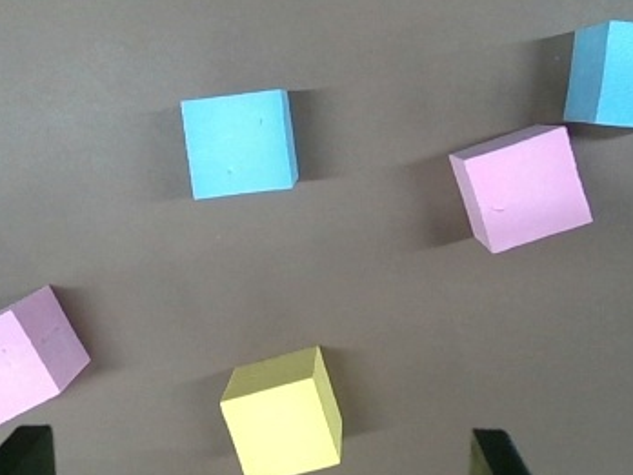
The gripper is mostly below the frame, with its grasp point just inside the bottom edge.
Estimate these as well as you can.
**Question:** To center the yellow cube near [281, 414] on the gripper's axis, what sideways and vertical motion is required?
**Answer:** Shift 0.006 meters left and 0.094 meters down.

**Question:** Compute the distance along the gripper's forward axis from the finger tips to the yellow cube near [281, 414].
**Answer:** I'd say 0.270 meters.

